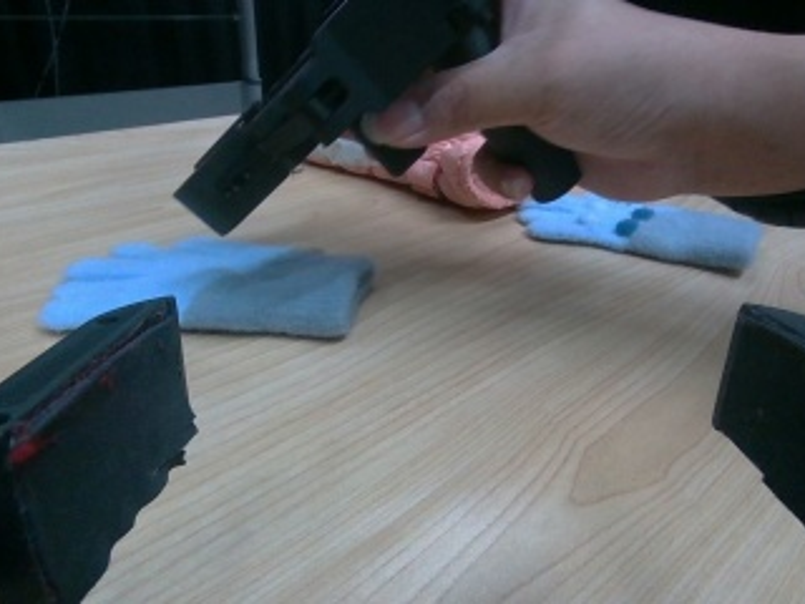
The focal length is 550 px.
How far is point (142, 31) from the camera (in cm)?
142.2
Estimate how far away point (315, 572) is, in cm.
13.6
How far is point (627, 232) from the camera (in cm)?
30.1
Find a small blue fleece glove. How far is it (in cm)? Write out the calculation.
Position in the image: (250, 288)
Edges: (62, 283), (366, 291)
Apparent size = sqrt((366 - 62)^2 + (291 - 283)^2) = 304 px
Real size ≈ 13.5 cm
Distance = focal length * real size / apparent size = 550 * 13.5 / 304 = 24.4 cm
